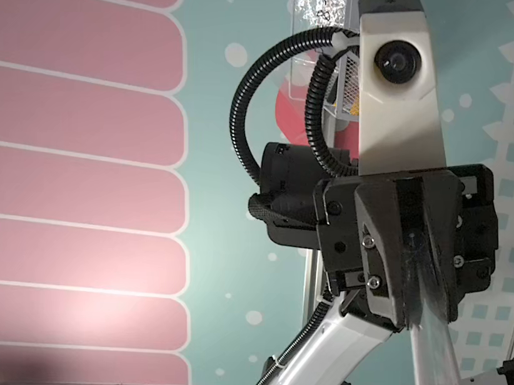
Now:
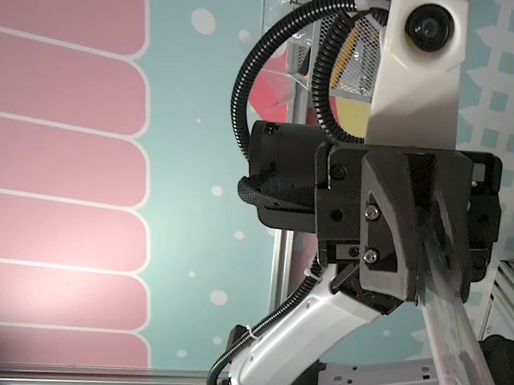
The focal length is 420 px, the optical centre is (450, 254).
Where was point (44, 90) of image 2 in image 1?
[92, 128]
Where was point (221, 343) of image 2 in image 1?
[256, 364]
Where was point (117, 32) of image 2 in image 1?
[157, 69]
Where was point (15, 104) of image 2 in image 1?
[67, 141]
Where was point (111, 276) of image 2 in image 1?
[154, 299]
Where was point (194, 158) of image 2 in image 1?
[229, 185]
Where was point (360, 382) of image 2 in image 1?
out of view
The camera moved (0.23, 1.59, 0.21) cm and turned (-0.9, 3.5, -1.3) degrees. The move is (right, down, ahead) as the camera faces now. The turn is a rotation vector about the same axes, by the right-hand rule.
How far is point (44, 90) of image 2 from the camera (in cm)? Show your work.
Same point in image 1: (92, 128)
Lens distortion: small, but non-square pixels can throw off triangulation
Estimated depth: about 58.4 cm
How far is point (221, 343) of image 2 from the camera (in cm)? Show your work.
Same point in image 1: (256, 364)
Lens distortion: small, but non-square pixels can throw off triangulation
Estimated depth: about 77.0 cm
